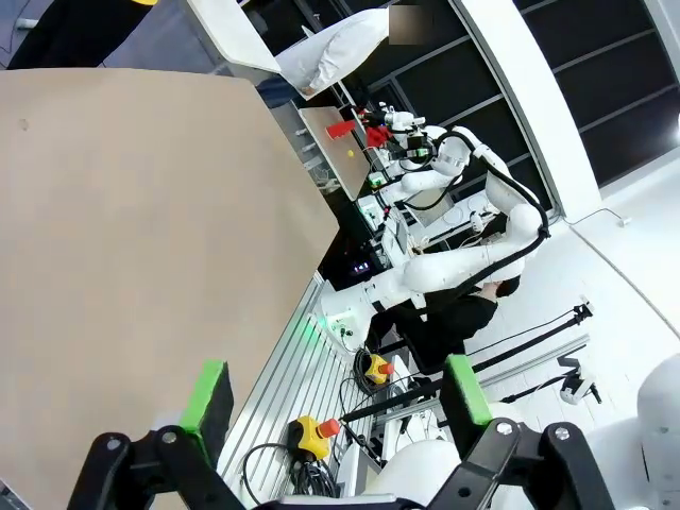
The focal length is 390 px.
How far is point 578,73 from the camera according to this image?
3.103 meters

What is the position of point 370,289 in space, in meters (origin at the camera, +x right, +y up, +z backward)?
(0.095, -0.083, -1.147)

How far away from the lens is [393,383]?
4.255 ft

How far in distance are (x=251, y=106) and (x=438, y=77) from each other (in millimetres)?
3209

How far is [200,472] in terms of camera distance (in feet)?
0.269

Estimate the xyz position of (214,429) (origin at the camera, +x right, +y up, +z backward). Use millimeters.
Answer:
(-41, -55, -115)

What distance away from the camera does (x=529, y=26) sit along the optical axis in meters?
3.035

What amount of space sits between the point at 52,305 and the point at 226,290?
310 mm

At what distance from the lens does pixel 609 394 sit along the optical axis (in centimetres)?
186.7

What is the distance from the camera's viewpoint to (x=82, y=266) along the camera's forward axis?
38.0 centimetres

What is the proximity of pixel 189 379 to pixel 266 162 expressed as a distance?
2.203 ft

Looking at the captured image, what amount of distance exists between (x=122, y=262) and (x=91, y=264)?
50 mm

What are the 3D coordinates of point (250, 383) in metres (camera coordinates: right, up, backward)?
(-0.135, -0.185, -0.559)

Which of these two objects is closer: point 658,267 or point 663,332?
point 663,332

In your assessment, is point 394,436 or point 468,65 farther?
point 468,65

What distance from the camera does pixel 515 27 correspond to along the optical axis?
3.049 metres

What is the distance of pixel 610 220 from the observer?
3114 mm

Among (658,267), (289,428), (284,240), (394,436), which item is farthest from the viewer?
(658,267)

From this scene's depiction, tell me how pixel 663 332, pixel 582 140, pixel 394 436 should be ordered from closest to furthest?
pixel 394 436, pixel 663 332, pixel 582 140

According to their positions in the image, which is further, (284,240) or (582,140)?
(582,140)

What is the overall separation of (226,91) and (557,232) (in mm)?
3679

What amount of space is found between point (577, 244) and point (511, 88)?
1.664 meters

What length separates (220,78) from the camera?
96.4 centimetres
